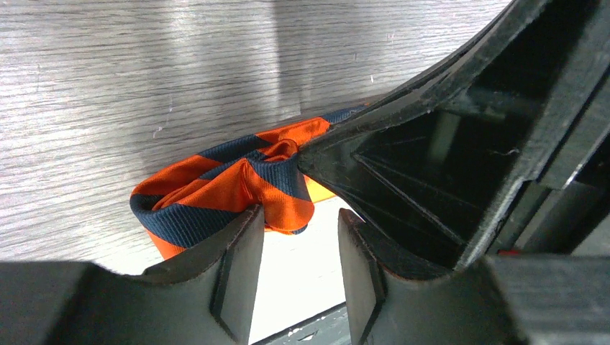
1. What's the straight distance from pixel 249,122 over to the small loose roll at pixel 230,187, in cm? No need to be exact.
~3 cm
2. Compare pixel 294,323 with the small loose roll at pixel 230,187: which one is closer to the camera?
The small loose roll at pixel 230,187
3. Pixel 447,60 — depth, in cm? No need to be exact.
~10 cm
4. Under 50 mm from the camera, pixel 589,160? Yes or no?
No
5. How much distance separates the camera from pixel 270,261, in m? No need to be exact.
~0.19 m
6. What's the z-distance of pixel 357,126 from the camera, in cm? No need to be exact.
~11 cm
